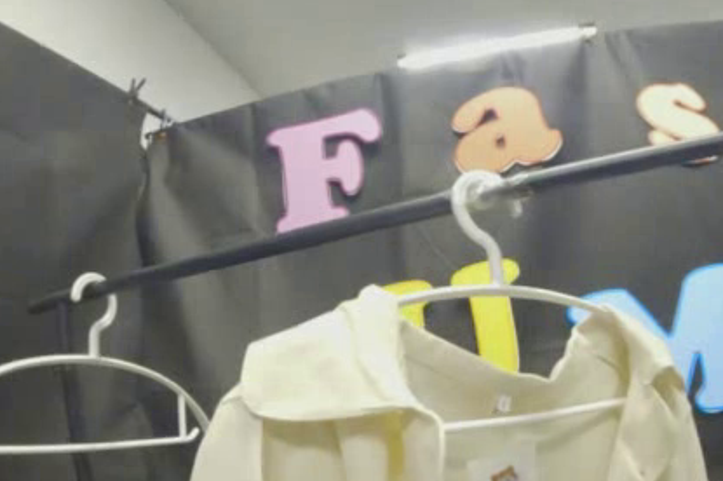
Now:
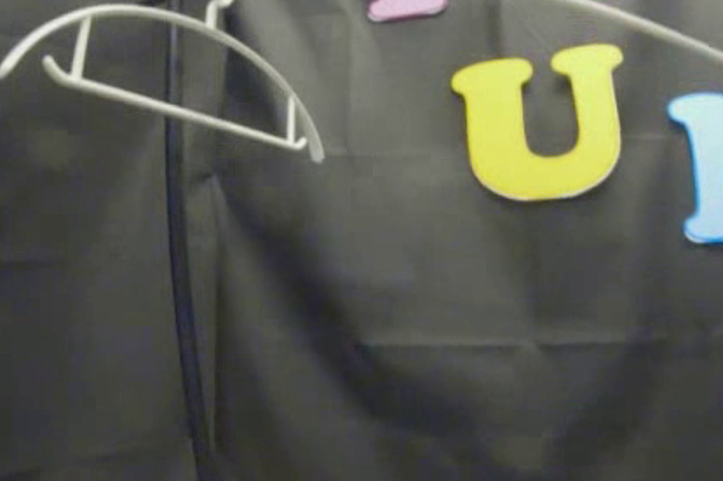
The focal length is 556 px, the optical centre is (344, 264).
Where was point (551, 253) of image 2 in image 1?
hidden
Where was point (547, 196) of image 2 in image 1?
hidden
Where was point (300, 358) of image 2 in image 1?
out of view
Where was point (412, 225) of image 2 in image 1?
hidden
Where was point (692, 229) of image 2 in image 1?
hidden
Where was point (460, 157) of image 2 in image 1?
hidden
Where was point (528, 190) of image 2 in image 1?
hidden
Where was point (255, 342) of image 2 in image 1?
out of view
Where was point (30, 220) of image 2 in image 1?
out of view
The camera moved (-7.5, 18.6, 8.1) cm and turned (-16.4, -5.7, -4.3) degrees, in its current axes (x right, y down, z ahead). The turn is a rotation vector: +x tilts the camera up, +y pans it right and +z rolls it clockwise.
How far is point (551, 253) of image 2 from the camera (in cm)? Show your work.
Same point in image 1: hidden, so can't triangulate
Depth ≈ 90.7 cm
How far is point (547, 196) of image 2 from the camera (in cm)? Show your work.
Same point in image 1: hidden, so can't triangulate
Depth ≈ 92.3 cm
